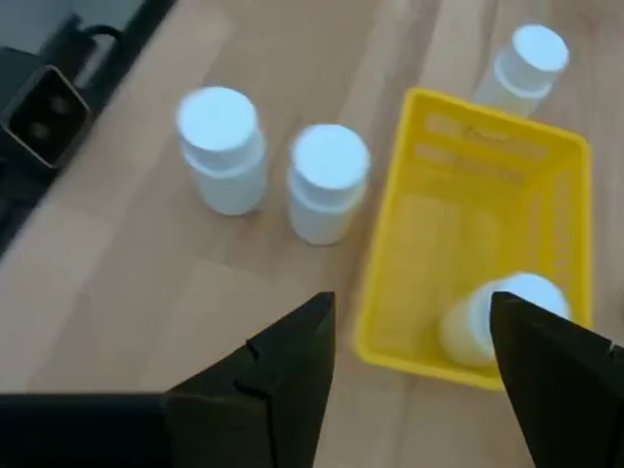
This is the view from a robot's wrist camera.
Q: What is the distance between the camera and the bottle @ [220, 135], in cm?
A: About 19.1 centimetres
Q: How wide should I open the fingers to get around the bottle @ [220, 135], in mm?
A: About 39 millimetres
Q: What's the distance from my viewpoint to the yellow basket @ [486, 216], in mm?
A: About 281 millimetres
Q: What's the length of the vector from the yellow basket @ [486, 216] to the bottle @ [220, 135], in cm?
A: About 17.5 centimetres
